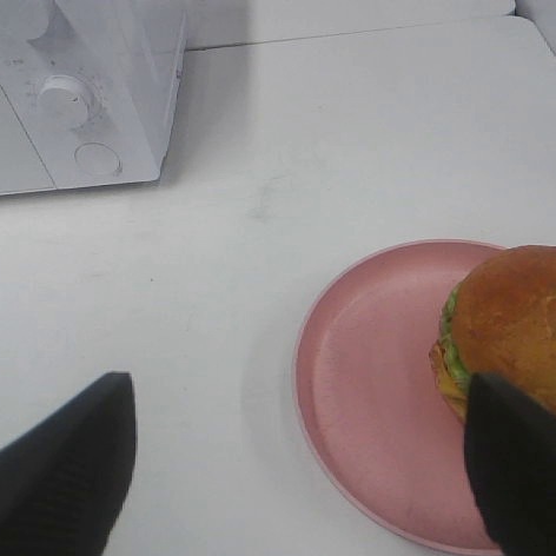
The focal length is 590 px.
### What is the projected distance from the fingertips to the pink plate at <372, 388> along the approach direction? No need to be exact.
About 22 centimetres.

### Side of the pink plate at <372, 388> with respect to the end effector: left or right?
Right.

